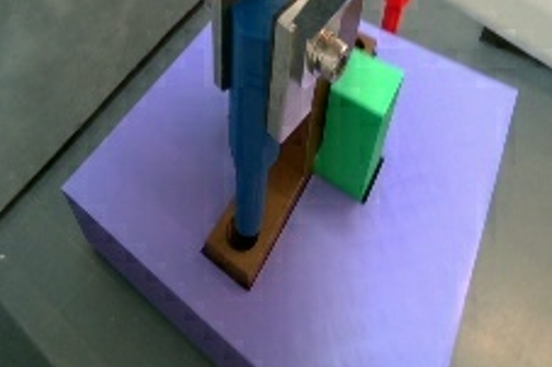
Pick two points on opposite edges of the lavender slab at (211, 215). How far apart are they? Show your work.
True size ≈ 24.4 cm
Endpoints: (69, 180), (467, 280)
Size in pixels = sqrt((467 - 69)^2 + (280 - 180)^2) = 410 px
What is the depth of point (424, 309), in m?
0.200
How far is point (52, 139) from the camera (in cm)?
32.8
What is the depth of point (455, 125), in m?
0.260
